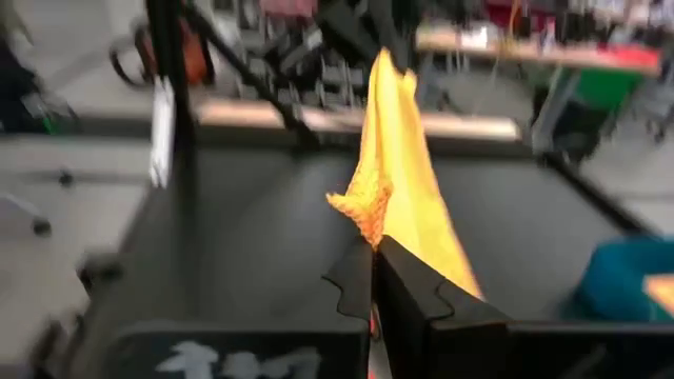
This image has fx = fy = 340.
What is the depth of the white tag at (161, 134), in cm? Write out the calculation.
True span ≈ 16.2 cm
Edge pixels: (159, 187), (165, 81)
Span in pixels = √((165 - 159)² + (187 - 81)²) = 106 px
Distance from the camera = focal length × true span / span in pixels = 340 × 16.2 / 106 = 52.0 cm
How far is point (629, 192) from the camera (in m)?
2.23
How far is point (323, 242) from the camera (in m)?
0.43
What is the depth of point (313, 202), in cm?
49.0
